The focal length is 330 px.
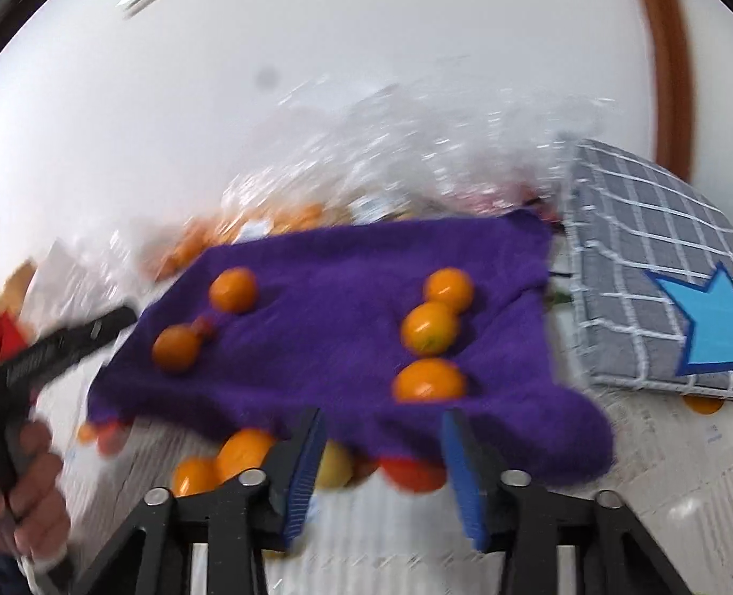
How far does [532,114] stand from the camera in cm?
24.6

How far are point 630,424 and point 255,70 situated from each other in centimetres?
57.1

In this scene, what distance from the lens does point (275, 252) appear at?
34.4cm

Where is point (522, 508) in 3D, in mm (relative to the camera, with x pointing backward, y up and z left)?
(-58, -48, -36)

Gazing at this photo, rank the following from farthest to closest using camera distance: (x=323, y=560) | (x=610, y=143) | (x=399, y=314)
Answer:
1. (x=610, y=143)
2. (x=399, y=314)
3. (x=323, y=560)

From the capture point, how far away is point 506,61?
1.132 ft

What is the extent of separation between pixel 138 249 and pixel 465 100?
0.449m

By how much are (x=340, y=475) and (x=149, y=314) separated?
252 mm

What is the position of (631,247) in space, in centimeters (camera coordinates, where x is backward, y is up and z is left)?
(-21.8, 5.1, -23.1)

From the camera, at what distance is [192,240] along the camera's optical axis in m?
0.439

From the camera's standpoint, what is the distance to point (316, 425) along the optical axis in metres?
0.100

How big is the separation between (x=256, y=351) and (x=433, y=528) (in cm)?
18.0

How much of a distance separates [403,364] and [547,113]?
0.269 metres

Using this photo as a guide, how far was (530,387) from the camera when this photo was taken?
134mm

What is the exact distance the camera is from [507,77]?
0.359 m

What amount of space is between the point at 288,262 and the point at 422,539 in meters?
0.287

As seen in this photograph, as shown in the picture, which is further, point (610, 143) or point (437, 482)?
point (610, 143)

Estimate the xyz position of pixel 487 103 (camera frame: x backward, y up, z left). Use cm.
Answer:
(-26.5, 19.3, -11.4)

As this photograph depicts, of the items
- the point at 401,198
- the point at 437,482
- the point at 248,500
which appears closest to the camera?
the point at 248,500

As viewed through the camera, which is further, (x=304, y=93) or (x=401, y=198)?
(x=304, y=93)

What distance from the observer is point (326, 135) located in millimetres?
399

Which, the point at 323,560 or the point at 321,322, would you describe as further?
the point at 321,322

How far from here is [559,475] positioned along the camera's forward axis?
0.118 metres
